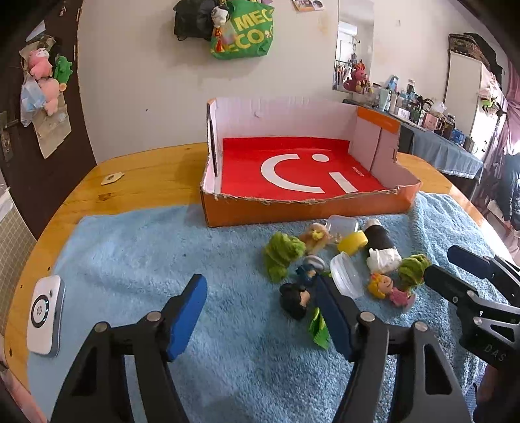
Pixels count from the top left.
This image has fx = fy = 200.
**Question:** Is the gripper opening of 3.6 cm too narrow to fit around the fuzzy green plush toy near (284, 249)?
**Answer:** no

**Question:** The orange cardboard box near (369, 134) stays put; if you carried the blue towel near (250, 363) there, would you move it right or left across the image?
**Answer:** right

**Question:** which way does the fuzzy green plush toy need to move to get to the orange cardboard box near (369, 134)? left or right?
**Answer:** right

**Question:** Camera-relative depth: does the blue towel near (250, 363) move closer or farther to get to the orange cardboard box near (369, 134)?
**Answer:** farther

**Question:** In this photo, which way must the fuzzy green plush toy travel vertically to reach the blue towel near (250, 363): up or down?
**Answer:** down

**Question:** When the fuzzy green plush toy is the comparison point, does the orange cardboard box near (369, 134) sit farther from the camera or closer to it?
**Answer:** farther

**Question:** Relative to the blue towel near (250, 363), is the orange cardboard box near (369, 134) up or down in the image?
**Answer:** up

